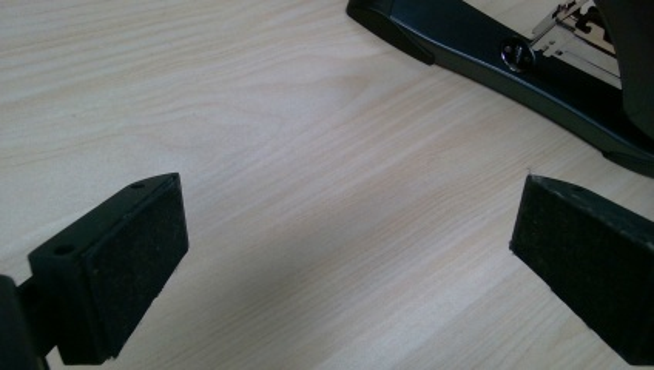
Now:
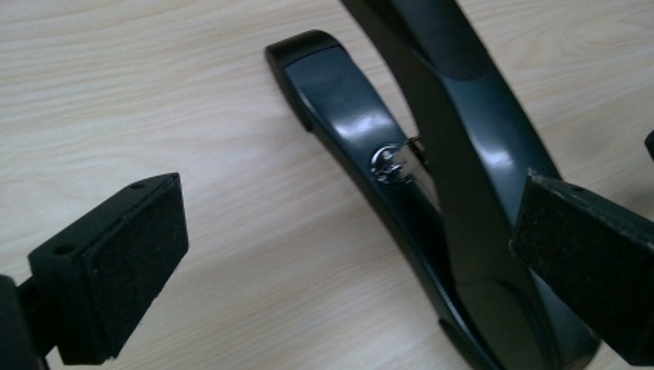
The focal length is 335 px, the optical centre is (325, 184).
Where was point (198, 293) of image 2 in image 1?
[313, 232]
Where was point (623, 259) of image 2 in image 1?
on the gripper
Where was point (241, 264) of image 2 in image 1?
[348, 202]
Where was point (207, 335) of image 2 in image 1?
[330, 271]
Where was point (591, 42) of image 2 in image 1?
out of view
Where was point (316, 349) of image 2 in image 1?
[434, 276]
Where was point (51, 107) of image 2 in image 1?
[134, 60]
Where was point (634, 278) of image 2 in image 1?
on the gripper
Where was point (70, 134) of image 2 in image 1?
[158, 86]
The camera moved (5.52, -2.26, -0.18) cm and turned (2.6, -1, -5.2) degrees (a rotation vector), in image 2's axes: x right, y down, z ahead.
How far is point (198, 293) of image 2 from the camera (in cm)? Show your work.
Match in image 1: (313, 232)
Lens distortion: small
Without the rotation = (313, 232) rotated by (-2.6, 1, 5.2) degrees = (314, 247)
Parallax in x = 314 - 198 = 116 px
Pixels from centre = 314 - 325 = -11 px
Depth = (focal length * move right - pixels from centre * move ahead) / parallax = (335 * 5.52 - (-11) * (-0.18)) / 116 = (1849.2 - 1.98) / 116 = 1847.22 / 116 = 15.9 cm
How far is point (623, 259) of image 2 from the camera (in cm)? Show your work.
Match in image 1: it moves with the camera, so can't triangulate
Depth ~ 6.4 cm
